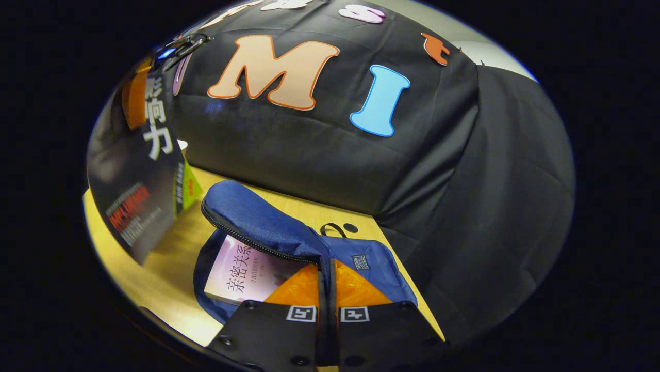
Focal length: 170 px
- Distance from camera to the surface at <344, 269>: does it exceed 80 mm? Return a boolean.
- True
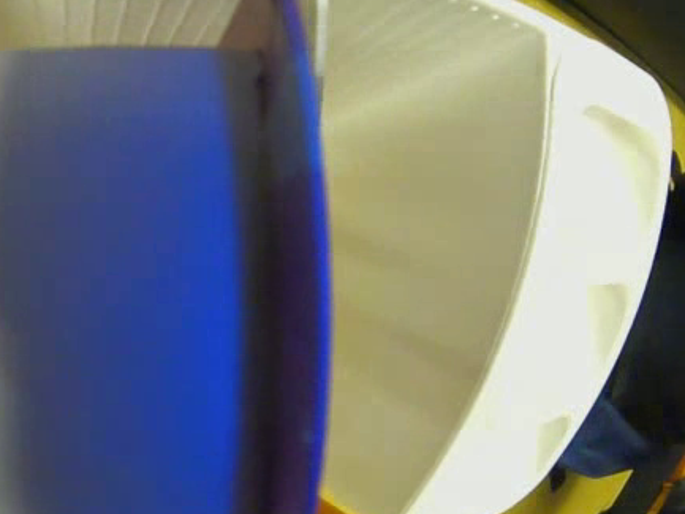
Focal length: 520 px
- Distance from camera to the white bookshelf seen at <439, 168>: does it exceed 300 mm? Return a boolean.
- False
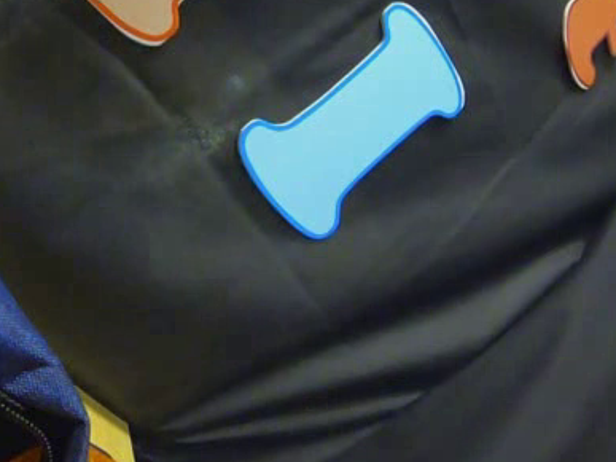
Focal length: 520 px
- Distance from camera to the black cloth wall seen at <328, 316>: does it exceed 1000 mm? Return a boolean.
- False
